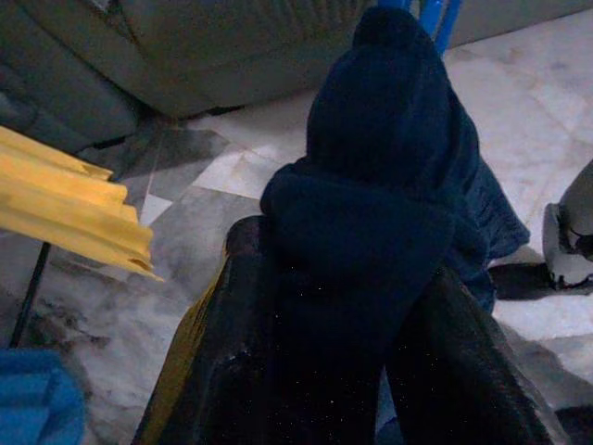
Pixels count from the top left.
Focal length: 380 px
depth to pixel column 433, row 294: 3 in.
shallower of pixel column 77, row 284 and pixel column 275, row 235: Pixel column 275, row 235.
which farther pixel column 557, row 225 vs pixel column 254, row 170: Pixel column 254, row 170.
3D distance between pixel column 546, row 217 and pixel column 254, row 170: 26 in.
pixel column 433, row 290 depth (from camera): 3 in.
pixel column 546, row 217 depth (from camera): 18 in.
